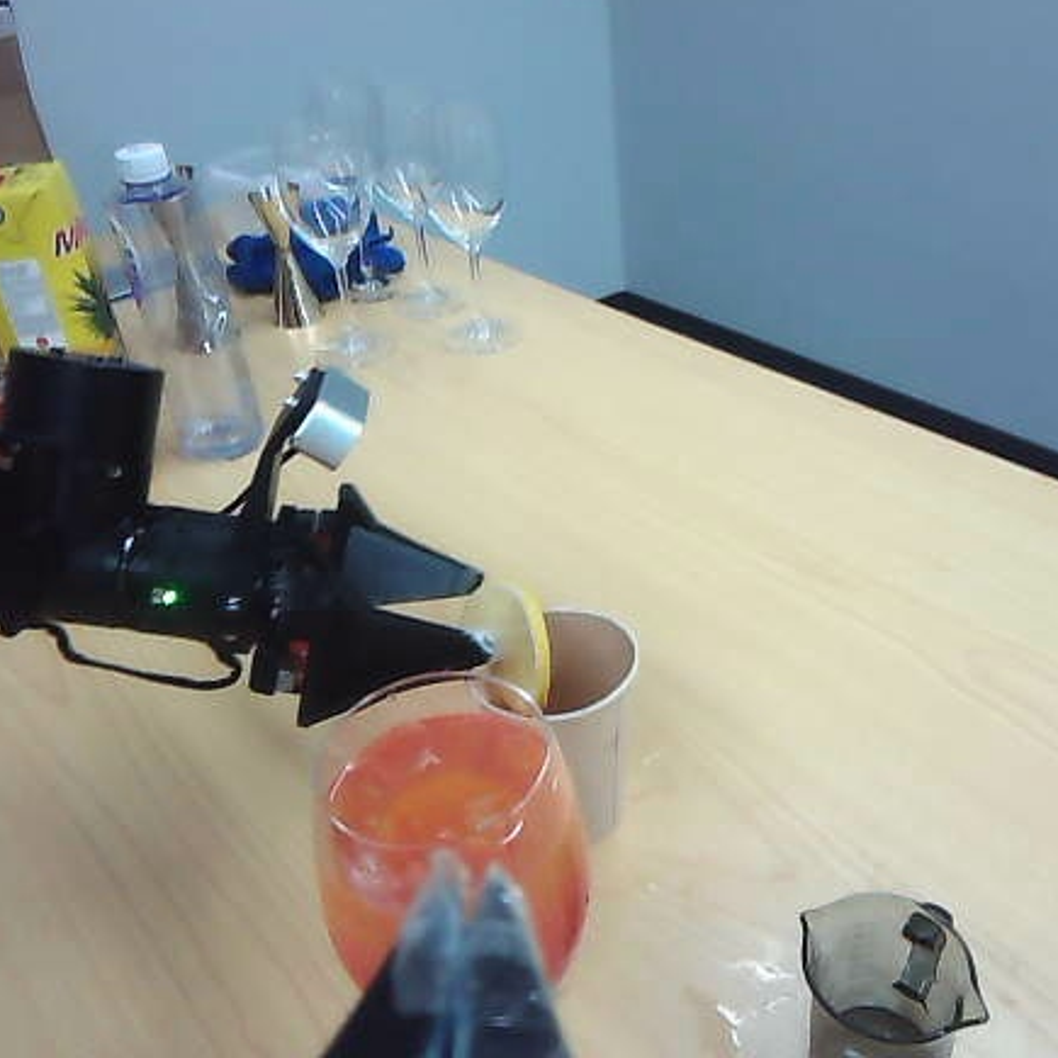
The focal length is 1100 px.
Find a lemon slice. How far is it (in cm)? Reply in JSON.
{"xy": [504, 618], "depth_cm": 50.5}
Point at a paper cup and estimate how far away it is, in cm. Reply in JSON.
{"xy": [592, 645], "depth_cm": 51.5}
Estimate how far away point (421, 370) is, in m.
0.967
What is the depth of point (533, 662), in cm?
49.2
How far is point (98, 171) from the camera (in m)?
2.001
